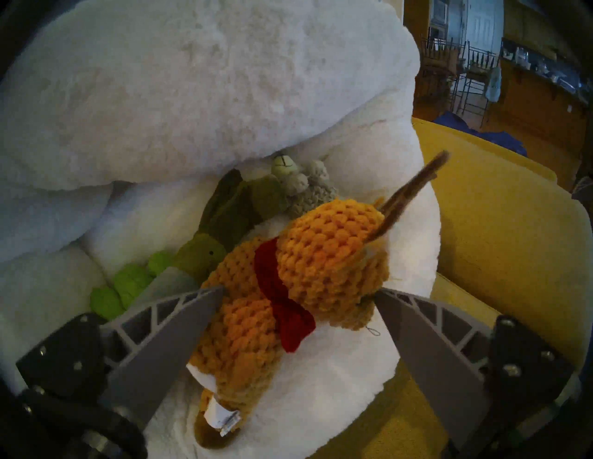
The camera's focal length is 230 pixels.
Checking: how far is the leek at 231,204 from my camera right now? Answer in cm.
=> roughly 19.4 centimetres
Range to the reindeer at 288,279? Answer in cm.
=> roughly 10.6 centimetres
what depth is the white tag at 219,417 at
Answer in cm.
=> roughly 10.5 centimetres
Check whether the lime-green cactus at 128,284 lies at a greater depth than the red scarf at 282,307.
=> yes
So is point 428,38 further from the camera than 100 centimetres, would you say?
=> yes
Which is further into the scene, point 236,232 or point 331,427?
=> point 236,232
